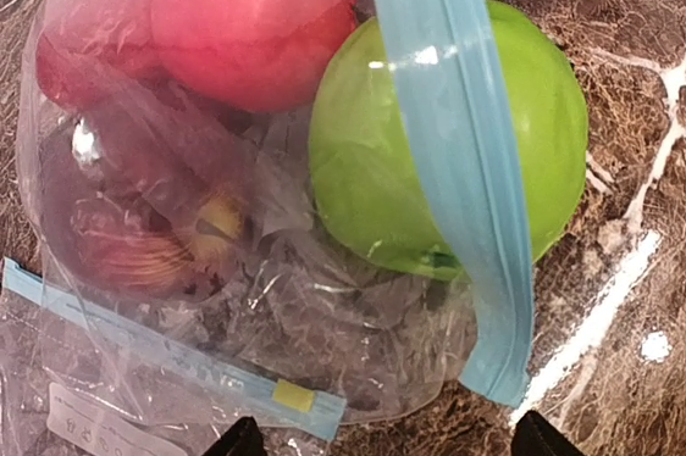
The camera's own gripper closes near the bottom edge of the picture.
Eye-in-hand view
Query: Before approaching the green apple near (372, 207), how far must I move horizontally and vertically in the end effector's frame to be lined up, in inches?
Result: left 0.2 inches / up 2.0 inches
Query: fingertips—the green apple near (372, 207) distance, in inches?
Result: 2.2 inches
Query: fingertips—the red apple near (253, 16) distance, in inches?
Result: 4.5 inches
